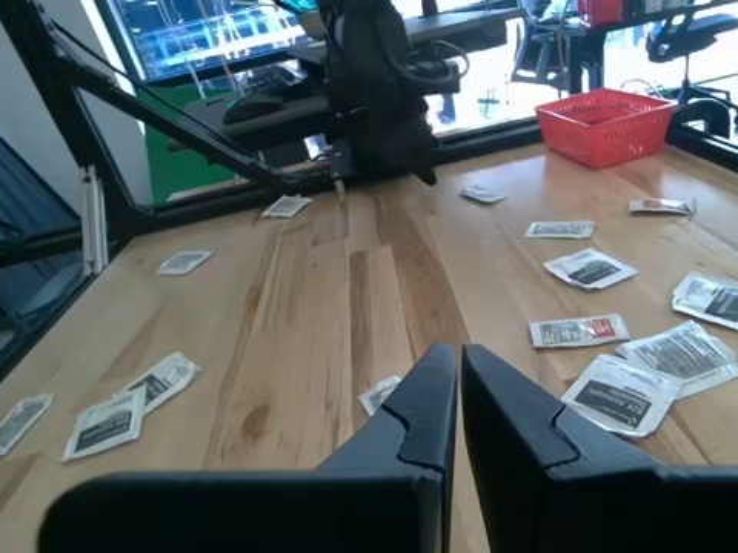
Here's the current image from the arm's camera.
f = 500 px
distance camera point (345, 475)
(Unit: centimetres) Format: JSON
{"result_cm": 3.6}
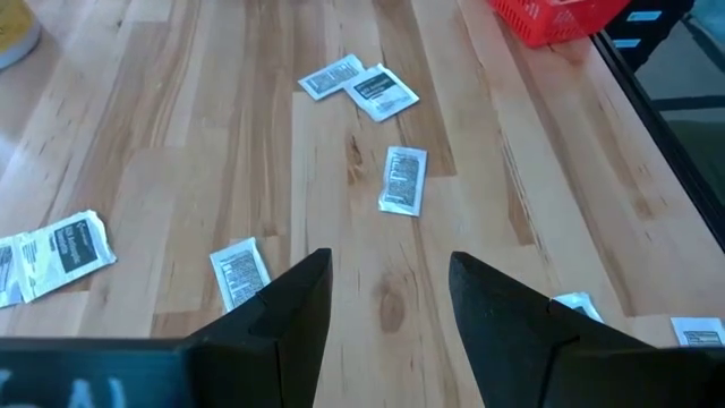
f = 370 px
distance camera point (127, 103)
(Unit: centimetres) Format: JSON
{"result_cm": 32.5}
